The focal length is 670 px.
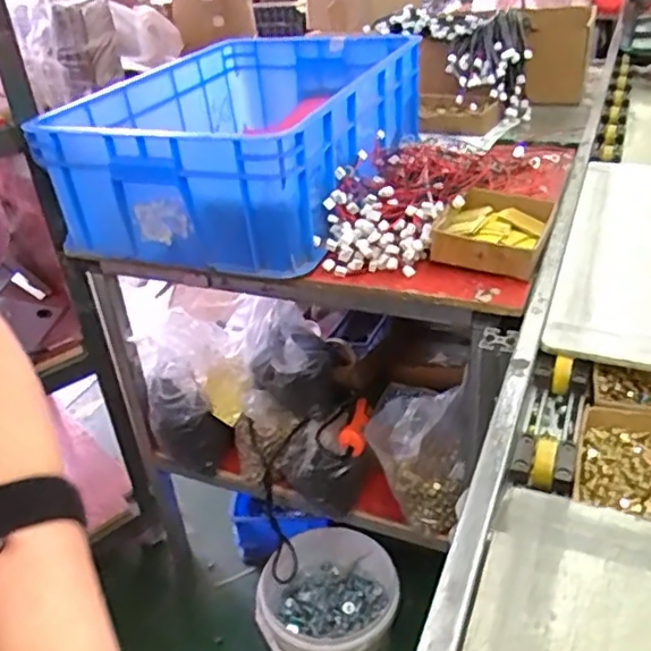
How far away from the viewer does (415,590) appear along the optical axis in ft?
4.198

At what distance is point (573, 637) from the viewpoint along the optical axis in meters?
0.432

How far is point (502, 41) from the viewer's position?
3.987 feet

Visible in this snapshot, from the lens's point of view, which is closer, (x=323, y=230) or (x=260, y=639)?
(x=323, y=230)

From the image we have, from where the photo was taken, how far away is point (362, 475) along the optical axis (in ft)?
3.793

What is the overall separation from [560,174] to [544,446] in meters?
0.636

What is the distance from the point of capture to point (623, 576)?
0.465 m

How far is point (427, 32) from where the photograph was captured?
1314 millimetres

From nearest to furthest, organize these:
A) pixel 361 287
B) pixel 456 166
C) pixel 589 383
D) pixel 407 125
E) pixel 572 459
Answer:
1. pixel 572 459
2. pixel 589 383
3. pixel 361 287
4. pixel 456 166
5. pixel 407 125

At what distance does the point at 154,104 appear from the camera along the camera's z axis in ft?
3.937

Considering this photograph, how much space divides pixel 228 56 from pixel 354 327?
1.973ft

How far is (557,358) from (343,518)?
0.558 meters

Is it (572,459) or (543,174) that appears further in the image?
(543,174)

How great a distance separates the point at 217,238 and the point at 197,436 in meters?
0.433

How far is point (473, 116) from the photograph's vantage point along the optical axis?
4.076 feet

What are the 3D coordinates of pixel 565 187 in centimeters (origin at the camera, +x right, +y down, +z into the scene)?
(38.1, -21.9, 106.9)

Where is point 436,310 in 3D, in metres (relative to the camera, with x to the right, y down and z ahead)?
(0.138, -0.019, 0.839)

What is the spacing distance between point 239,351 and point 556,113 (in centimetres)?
78.8

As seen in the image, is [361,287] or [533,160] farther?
[533,160]

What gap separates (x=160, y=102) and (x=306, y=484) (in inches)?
28.33

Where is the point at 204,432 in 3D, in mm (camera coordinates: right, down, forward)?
(-212, 188, 1182)

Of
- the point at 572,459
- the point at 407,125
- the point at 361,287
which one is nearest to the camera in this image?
the point at 572,459

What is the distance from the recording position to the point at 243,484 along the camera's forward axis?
3.994 feet
